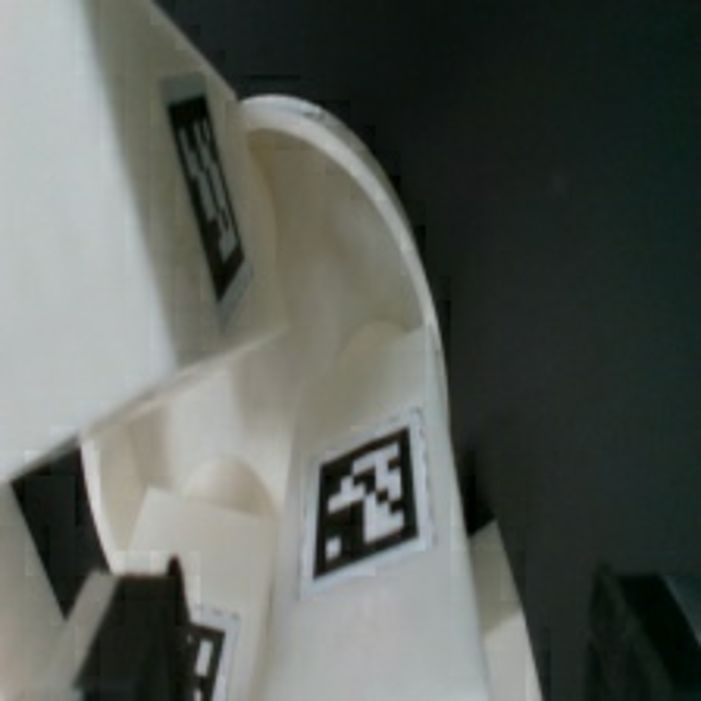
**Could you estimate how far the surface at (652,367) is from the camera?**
About 163 mm from the camera.

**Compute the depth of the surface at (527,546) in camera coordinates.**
The depth is 174 mm.

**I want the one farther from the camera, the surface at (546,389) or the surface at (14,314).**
The surface at (546,389).

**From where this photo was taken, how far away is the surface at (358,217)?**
About 143 mm from the camera.

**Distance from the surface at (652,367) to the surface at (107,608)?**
Estimated: 162 mm.

